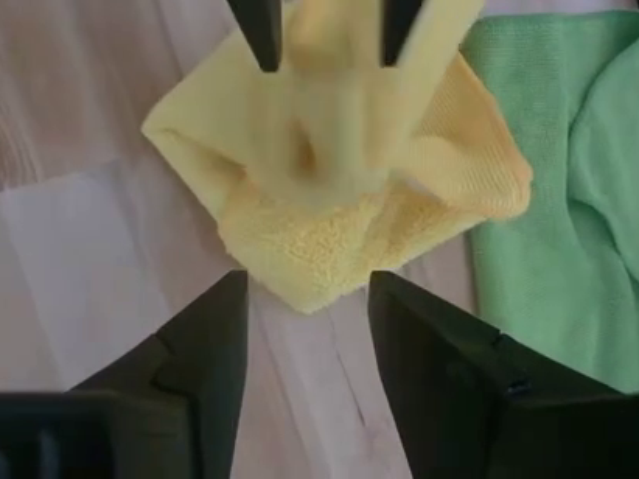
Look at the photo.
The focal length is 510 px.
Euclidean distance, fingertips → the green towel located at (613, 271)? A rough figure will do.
11 inches
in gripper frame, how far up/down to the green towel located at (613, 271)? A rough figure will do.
down 3 inches
